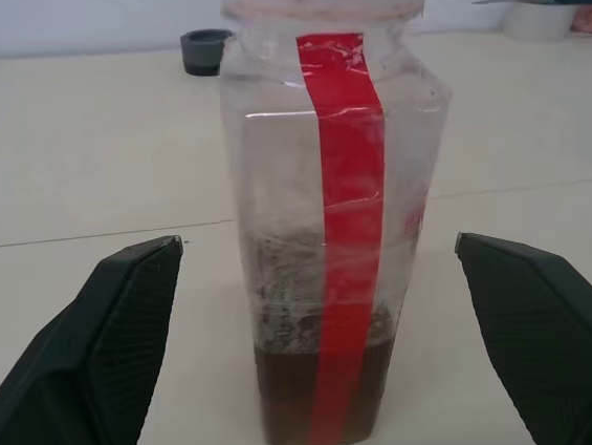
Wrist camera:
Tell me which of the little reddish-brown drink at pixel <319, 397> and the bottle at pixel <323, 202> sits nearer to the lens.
Of the bottle at pixel <323, 202> and the little reddish-brown drink at pixel <319, 397>, the one nearer the lens is the bottle.
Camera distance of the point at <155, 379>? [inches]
Seen from the camera, the point at <155, 379> lies at a depth of 3.1 in.
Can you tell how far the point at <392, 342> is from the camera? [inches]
The estimated depth of the point at <392, 342> from the camera is 5.2 in.
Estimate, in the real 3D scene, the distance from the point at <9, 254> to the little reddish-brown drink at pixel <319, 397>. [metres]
As the crow flies, the point at <9, 254> to the little reddish-brown drink at pixel <319, 397> is 0.196 m.
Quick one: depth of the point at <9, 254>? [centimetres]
The camera sees the point at <9, 254> at a depth of 22.5 cm.
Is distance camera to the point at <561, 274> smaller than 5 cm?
No
